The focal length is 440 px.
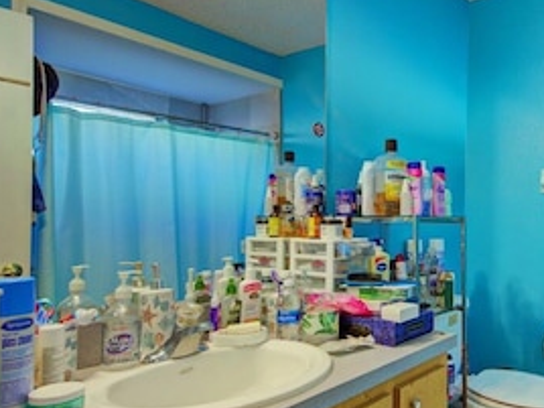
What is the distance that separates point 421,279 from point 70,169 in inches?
43.7

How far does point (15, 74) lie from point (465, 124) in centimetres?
191

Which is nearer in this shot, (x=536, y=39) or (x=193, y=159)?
(x=193, y=159)

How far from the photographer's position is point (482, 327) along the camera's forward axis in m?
2.10

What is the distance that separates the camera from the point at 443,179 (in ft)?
5.31

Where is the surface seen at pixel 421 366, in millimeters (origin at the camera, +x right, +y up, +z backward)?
(405, -427, -1101)

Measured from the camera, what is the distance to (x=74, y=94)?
1.14 metres

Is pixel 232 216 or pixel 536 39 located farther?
pixel 536 39

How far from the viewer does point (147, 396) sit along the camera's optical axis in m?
0.98

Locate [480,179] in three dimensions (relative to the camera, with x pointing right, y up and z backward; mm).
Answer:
(1116, 132, -2122)

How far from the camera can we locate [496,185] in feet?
6.72

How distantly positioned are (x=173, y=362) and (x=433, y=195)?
1.03 metres

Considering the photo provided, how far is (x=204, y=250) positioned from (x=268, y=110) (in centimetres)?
48

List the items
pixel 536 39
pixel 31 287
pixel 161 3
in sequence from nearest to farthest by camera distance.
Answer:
pixel 31 287, pixel 161 3, pixel 536 39

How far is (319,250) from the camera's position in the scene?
4.56ft

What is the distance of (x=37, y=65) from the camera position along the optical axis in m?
1.10

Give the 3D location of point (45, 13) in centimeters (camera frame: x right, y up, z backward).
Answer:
(-45, 41, -111)

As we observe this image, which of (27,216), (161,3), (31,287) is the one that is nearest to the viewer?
(31,287)

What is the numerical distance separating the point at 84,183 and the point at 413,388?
3.01ft

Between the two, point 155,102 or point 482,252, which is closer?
point 155,102

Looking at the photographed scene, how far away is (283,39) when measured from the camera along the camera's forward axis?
1.47 metres

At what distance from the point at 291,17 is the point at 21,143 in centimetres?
86

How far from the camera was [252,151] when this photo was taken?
1.42 meters
